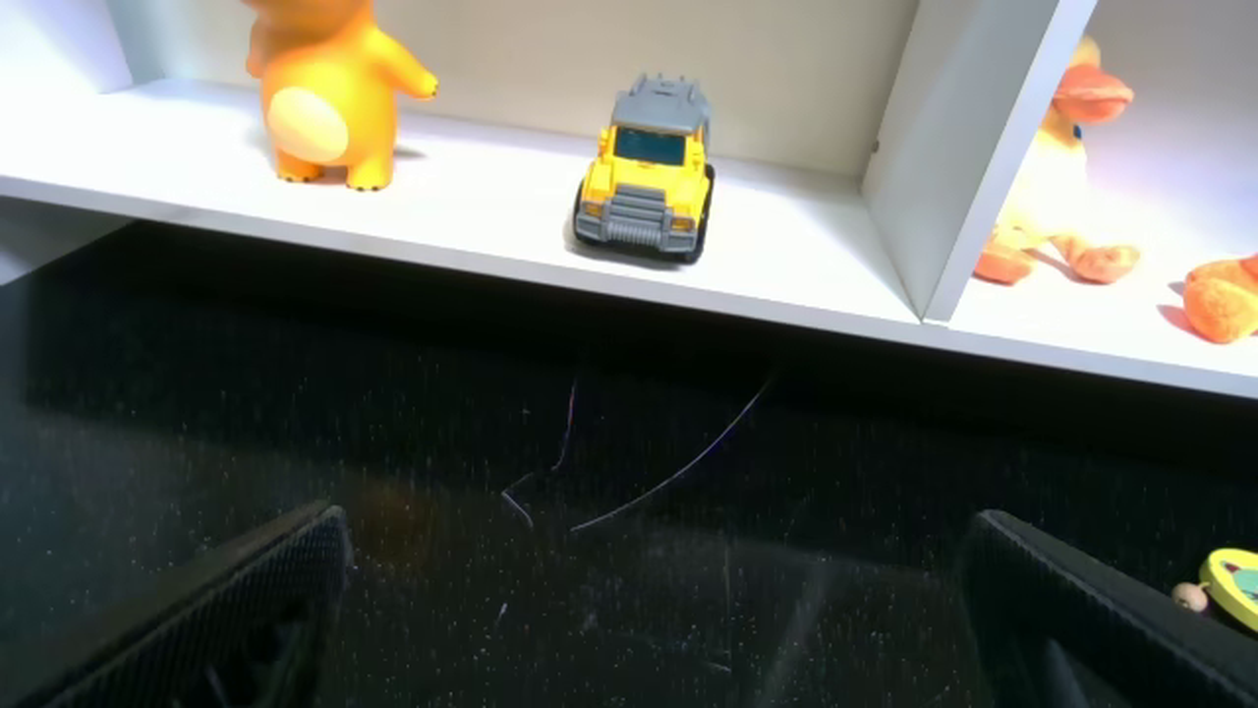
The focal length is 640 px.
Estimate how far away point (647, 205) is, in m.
0.28
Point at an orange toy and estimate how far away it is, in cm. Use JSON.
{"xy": [329, 65], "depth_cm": 30.6}
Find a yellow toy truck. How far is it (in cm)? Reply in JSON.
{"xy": [643, 195], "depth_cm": 28.0}
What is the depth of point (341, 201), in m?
0.33
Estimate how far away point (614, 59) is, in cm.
42.4
